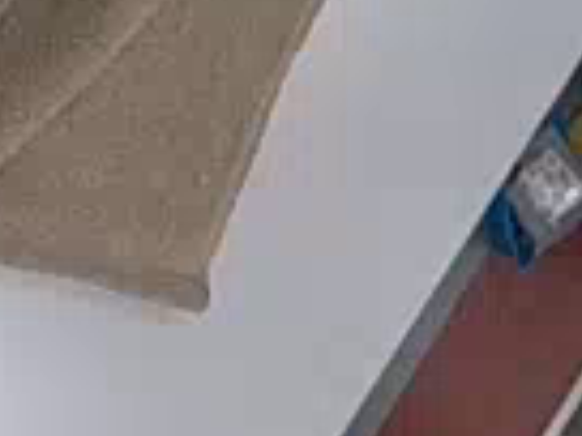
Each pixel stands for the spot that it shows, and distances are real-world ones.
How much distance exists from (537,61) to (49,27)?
1.199 ft

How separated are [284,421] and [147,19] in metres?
0.266

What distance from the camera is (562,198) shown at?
223.9 cm

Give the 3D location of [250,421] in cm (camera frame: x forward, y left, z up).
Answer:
(51.2, 2.3, -11.1)

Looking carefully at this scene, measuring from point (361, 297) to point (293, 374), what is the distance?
62mm

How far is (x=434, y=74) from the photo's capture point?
21.31 inches

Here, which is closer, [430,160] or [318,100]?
[318,100]

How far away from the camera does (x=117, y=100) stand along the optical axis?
372 mm

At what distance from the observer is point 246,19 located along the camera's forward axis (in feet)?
1.358

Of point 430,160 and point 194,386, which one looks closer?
point 194,386

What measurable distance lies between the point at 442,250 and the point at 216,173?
220 millimetres

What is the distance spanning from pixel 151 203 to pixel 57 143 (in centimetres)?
5.8

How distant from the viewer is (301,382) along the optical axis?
53.7cm

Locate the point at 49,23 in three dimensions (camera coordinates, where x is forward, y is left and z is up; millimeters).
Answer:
(326, 86, 70)

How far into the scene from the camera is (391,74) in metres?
0.515

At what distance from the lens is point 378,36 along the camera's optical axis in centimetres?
49.8

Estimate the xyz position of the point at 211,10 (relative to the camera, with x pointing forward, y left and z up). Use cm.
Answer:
(39.9, 3.5, 8.7)

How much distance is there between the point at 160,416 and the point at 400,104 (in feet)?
0.690

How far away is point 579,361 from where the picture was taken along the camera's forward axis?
299.3cm

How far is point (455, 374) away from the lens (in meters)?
2.449
